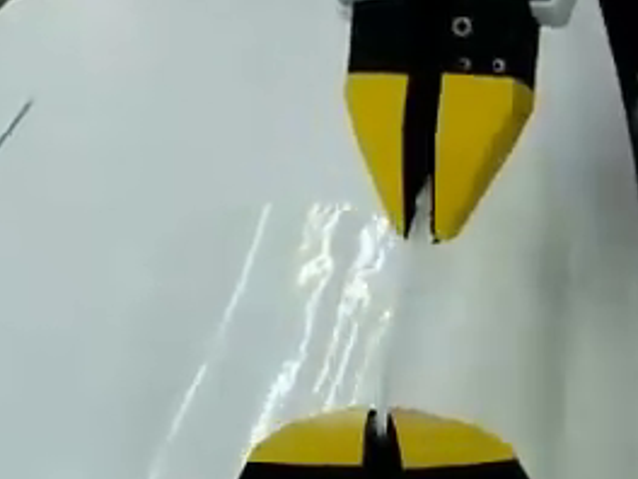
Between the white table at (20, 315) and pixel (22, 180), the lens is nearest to the white table at (20, 315).
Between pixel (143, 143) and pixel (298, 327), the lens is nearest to pixel (298, 327).
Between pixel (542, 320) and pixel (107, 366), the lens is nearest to pixel (542, 320).
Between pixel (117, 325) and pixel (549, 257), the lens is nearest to pixel (549, 257).
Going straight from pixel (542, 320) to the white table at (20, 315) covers 0.323 meters.
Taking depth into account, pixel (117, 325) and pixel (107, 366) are 0.026 meters apart.
